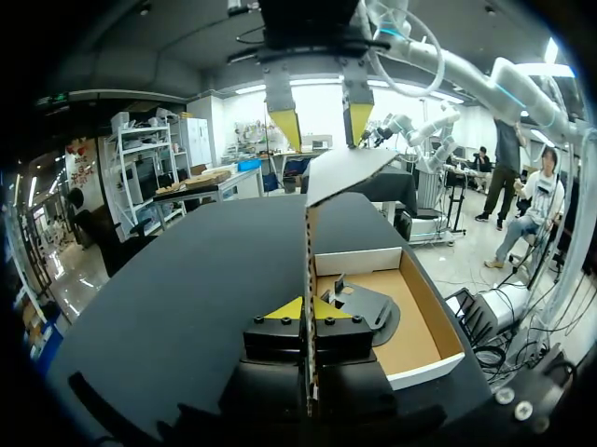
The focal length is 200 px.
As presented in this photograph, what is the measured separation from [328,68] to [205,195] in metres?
4.076

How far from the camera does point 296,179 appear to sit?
3.997m

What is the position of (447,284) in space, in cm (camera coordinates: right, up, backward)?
(105.2, -40.6, -116.4)

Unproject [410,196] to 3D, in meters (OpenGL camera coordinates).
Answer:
(0.693, 0.230, -1.172)

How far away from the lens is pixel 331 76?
3.421m

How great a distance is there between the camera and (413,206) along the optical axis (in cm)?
119.7

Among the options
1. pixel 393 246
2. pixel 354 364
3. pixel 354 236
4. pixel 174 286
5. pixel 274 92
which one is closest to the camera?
pixel 354 364

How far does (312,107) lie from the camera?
3.985 metres

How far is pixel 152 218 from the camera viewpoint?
2.291 m

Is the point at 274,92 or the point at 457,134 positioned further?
the point at 457,134

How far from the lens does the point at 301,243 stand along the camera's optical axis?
0.416 meters

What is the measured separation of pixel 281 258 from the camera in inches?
14.55

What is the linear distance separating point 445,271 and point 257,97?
5.038 meters

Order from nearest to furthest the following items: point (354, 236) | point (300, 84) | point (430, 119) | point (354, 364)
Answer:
point (354, 364)
point (354, 236)
point (430, 119)
point (300, 84)

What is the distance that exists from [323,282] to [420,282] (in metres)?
0.145

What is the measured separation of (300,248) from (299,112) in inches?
182.58

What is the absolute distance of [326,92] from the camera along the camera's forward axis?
3.784 metres

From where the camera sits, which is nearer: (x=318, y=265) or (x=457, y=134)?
(x=318, y=265)

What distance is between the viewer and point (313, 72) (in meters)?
3.345

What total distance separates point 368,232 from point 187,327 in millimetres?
401

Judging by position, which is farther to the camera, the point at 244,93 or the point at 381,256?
the point at 244,93

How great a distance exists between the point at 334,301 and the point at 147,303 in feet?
1.058

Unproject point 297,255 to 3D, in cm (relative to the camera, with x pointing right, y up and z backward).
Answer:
(-1.9, -4.8, -37.3)
